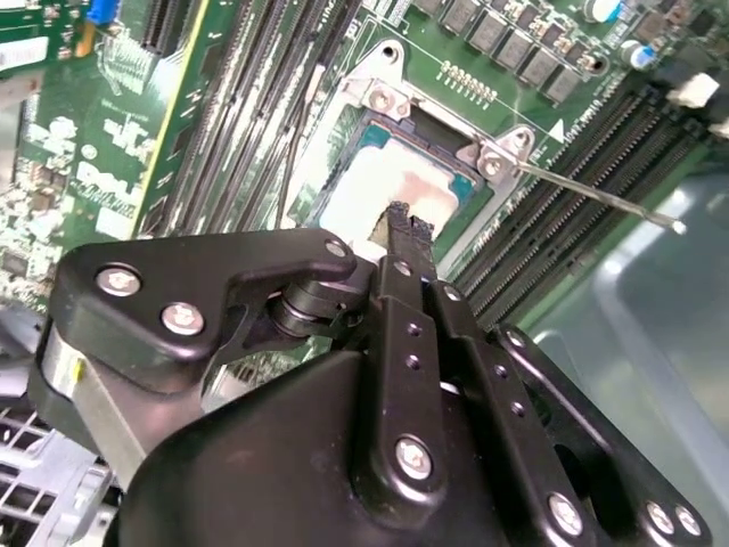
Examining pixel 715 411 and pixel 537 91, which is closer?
pixel 715 411

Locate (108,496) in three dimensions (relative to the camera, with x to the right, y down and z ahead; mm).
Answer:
(-135, 119, 237)

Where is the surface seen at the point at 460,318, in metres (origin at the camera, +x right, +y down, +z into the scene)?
(0.025, 0.012, 0.116)

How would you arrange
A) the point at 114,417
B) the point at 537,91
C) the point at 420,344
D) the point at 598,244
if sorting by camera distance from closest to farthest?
the point at 114,417 → the point at 420,344 → the point at 537,91 → the point at 598,244

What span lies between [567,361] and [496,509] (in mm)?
131

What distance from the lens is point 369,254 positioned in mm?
135

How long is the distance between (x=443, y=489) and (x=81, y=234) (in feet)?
0.636

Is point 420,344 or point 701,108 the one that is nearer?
point 420,344

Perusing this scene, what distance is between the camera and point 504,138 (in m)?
0.162

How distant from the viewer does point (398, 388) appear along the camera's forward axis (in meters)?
0.073

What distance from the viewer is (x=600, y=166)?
6.50 inches

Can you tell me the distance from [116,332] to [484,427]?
63 mm

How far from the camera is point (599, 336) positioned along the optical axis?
0.176 metres

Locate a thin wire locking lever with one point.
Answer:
[592,194]

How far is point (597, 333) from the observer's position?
0.583ft

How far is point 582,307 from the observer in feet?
0.623

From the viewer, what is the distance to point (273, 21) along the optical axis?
0.471ft

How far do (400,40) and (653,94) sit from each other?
0.266ft
